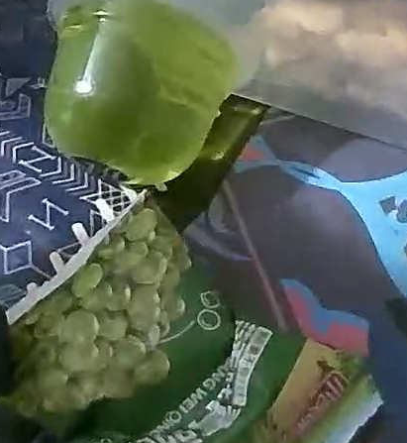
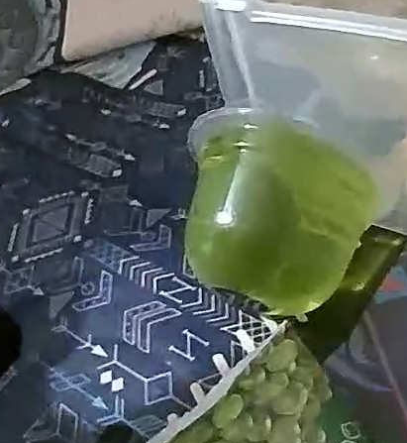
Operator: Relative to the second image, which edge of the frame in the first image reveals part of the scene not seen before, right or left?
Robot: Right.
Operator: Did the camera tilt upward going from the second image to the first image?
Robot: No.
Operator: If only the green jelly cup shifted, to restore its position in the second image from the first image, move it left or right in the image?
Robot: Right.
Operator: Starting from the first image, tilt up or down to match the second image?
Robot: Up.
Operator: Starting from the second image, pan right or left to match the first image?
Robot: Right.
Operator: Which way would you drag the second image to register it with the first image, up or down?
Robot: Up.
